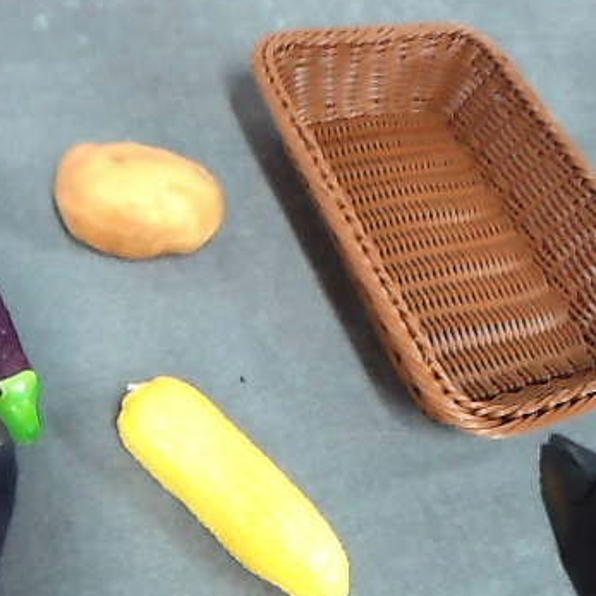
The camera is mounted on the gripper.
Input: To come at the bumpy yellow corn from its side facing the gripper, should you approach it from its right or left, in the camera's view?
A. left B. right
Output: B.
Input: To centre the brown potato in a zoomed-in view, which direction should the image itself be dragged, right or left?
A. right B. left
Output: A.
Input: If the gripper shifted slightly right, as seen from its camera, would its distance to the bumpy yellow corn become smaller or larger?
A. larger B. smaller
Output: A.
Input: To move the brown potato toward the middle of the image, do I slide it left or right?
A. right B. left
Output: A.
